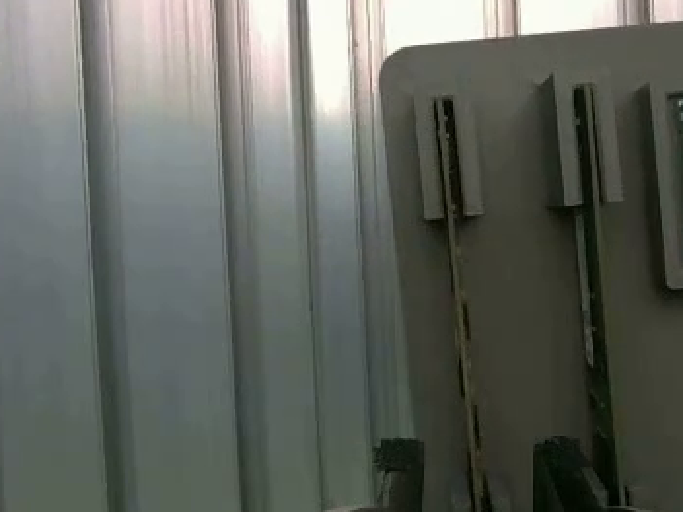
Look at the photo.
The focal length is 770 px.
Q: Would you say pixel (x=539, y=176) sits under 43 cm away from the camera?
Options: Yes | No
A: Yes
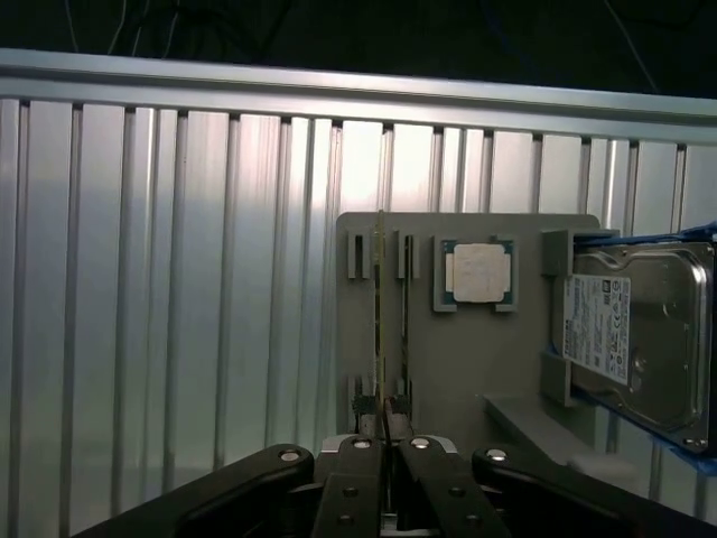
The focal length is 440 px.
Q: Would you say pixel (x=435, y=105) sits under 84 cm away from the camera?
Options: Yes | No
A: Yes
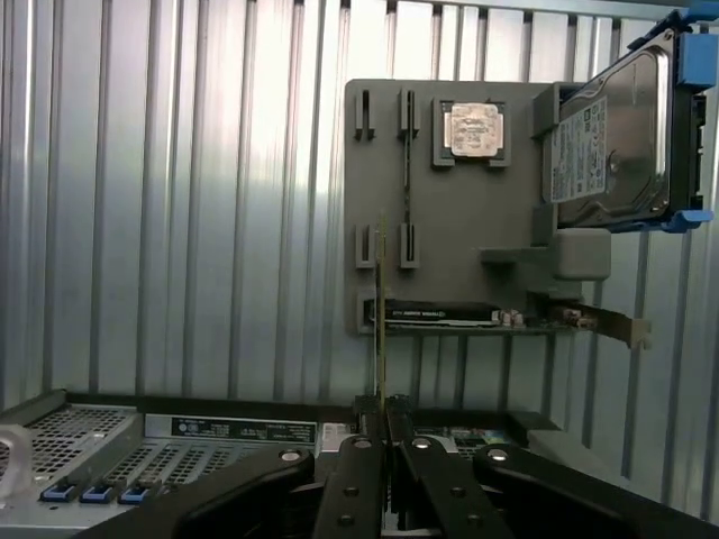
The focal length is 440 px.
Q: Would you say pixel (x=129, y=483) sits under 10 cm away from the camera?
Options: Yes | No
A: No
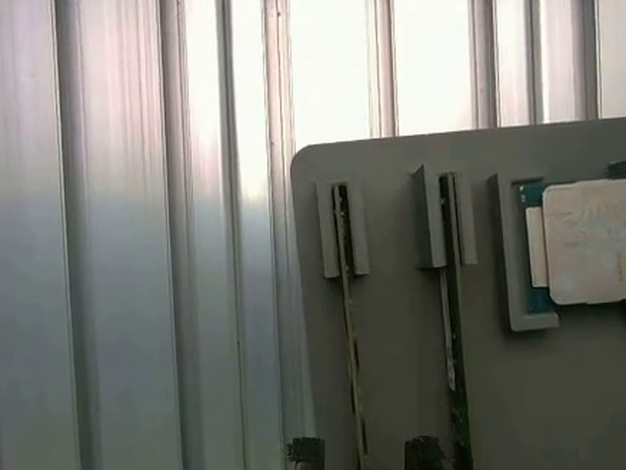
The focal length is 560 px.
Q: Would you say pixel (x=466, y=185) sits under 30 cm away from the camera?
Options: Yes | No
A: Yes
